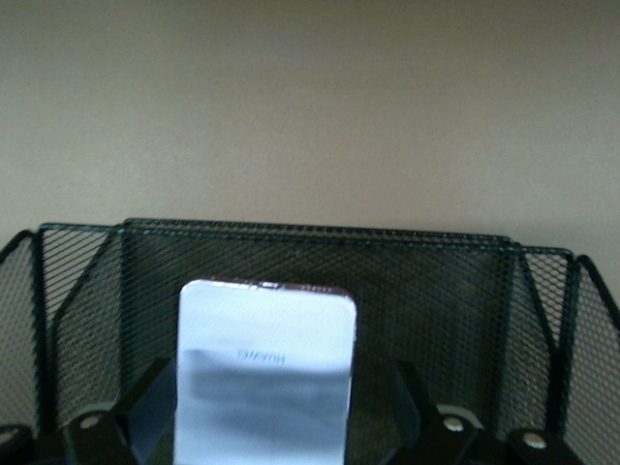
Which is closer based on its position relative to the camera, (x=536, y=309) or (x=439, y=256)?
(x=536, y=309)

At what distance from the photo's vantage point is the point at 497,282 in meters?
0.23

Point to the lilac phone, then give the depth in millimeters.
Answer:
(266, 379), 156 millimeters

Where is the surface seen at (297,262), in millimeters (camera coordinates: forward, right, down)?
(233, -9, 17)

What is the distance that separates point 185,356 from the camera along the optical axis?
0.16 m

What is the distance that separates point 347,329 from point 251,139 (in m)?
0.14

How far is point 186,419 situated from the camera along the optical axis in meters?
0.16

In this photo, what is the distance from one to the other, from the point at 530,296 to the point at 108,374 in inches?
9.91

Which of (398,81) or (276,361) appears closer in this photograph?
(276,361)

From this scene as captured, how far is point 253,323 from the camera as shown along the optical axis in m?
0.15

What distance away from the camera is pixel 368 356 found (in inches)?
9.23

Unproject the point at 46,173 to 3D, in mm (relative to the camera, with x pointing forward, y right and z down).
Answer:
(242, -174, -39)

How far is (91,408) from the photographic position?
215 millimetres

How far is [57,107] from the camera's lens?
0.24 m

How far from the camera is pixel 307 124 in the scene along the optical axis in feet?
0.75

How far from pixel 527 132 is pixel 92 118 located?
269mm

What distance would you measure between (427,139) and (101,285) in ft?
0.70

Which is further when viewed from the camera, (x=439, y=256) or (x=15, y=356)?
(x=439, y=256)
